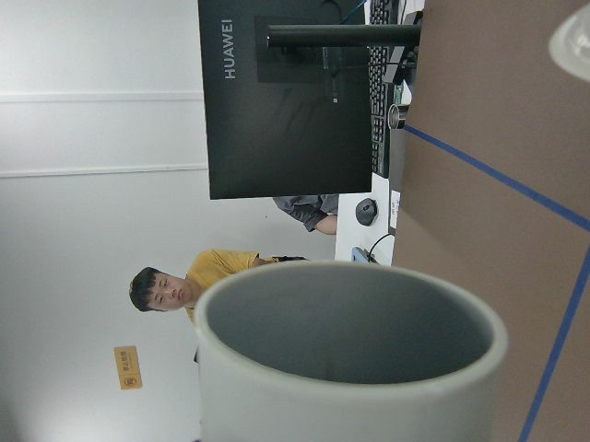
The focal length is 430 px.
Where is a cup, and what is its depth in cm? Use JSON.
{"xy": [320, 352], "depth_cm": 15.4}
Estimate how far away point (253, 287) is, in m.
0.147
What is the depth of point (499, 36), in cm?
49.6
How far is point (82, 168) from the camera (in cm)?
251.9
